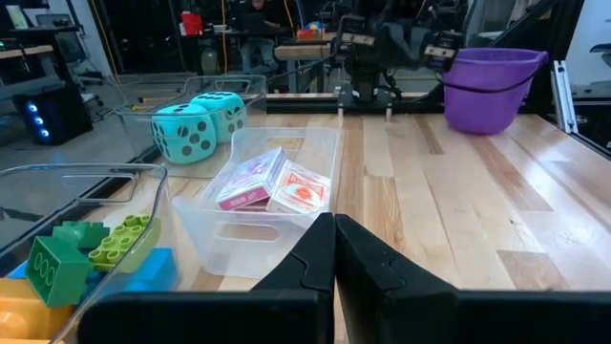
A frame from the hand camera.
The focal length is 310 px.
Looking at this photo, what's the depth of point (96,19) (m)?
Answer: Approximately 4.595 meters.
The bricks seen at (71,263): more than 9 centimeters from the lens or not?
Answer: Yep
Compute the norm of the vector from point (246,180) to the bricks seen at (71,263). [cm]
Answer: Looks like 17.3 centimeters.
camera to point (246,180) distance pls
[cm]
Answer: The camera is 34.7 centimeters from point (246,180).
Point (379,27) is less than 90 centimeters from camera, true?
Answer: Yep
